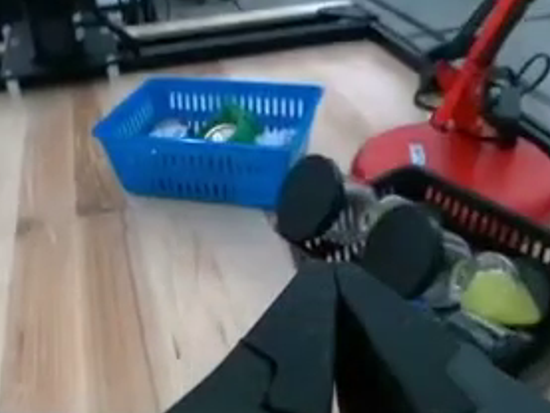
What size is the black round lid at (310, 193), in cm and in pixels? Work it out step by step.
Physical size ≈ 4.4 cm
Opposite edges: (310, 155), (310, 237)
Apparent size = 237 − 155 = 82 px
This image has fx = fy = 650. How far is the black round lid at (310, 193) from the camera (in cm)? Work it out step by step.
Distance from the camera = focal length × physical size ÷ apparent size = 650 × 4.4 ÷ 82 = 34.9 cm
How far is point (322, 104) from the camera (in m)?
0.63
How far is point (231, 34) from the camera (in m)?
0.79
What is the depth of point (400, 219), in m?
0.31
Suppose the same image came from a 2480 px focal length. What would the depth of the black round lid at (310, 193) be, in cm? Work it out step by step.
Distance from the camera = focal length × physical size ÷ apparent size = 2480 × 4.4 ÷ 82 = 133.1 cm
